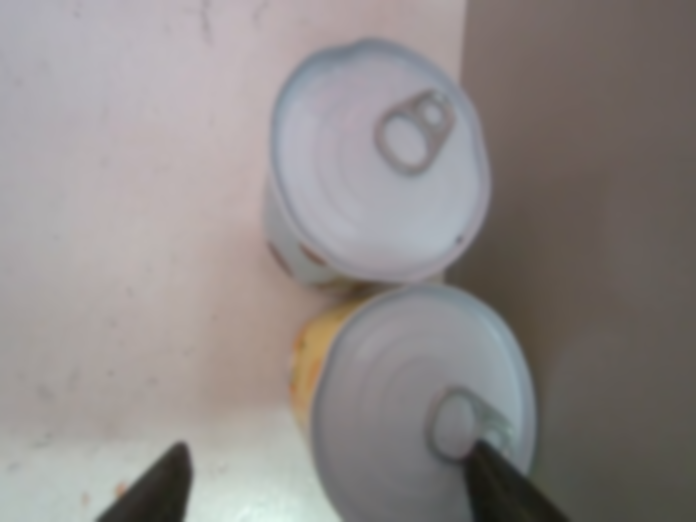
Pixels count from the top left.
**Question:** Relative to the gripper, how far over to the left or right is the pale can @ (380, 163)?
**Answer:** right: 2cm

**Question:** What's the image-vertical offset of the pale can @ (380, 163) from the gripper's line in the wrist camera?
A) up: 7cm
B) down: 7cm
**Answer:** A)

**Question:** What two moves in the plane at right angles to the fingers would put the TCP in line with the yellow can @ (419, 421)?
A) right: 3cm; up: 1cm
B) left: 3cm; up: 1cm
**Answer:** A)

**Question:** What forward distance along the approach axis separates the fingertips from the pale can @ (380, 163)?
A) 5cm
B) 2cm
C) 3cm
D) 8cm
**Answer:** A)

